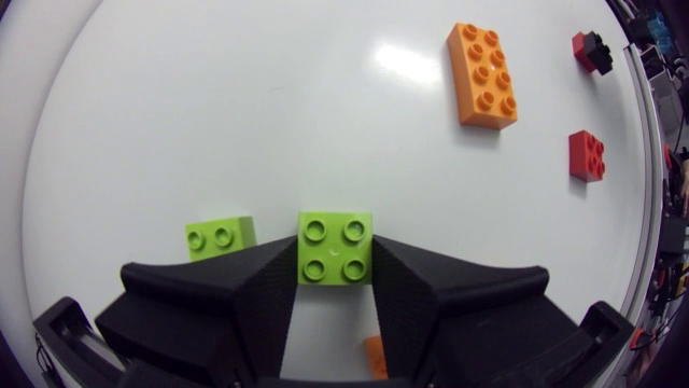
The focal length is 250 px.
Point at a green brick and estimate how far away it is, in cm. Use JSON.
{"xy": [335, 247], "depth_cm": 10.1}
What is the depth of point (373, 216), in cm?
12.1
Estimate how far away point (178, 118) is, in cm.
13.4
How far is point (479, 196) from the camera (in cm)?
12.0
